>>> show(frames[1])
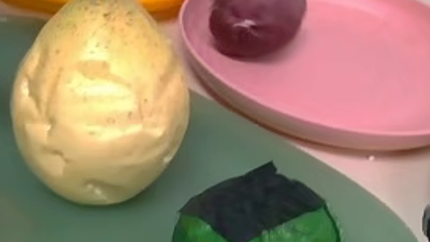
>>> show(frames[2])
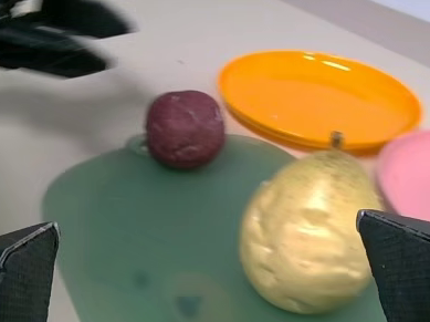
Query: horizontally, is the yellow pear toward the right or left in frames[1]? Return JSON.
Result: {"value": "left"}
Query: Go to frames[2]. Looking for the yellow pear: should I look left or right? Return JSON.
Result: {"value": "right"}
